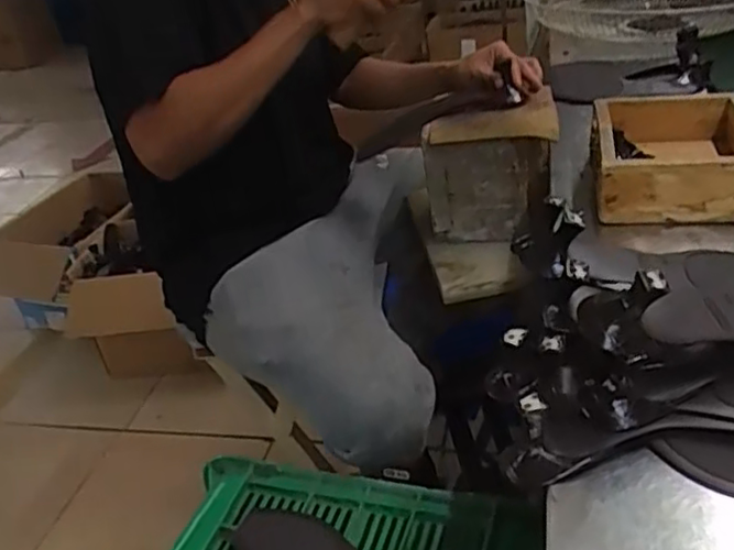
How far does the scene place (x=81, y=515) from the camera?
1709 millimetres

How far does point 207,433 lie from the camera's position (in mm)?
1804

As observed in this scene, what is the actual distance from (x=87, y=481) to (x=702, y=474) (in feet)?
5.456

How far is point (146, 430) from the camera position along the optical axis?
6.056 ft

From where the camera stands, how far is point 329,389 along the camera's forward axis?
0.773 metres

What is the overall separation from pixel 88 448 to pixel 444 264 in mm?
1347

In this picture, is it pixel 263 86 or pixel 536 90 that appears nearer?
pixel 263 86

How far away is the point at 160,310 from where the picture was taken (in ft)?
5.782

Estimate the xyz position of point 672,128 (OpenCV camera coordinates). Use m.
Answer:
(0.338, -0.163, 0.782)

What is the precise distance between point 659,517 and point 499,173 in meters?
0.534

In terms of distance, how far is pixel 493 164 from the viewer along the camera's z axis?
85.6cm

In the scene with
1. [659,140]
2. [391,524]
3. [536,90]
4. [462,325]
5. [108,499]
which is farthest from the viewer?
[108,499]

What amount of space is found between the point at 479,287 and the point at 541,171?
0.512ft

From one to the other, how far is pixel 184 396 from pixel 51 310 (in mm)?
704

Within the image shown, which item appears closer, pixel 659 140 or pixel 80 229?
pixel 659 140

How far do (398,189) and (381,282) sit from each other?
0.147 m

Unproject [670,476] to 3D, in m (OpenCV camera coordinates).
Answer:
(0.178, 0.118, 0.416)

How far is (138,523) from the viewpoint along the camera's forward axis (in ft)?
5.463

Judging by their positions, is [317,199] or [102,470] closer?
[317,199]

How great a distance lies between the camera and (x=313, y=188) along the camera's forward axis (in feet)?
3.486

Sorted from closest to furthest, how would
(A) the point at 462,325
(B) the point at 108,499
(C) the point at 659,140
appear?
1. (C) the point at 659,140
2. (A) the point at 462,325
3. (B) the point at 108,499

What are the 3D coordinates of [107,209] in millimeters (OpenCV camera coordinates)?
(-932, -236, 2580)

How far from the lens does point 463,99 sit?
2.970ft
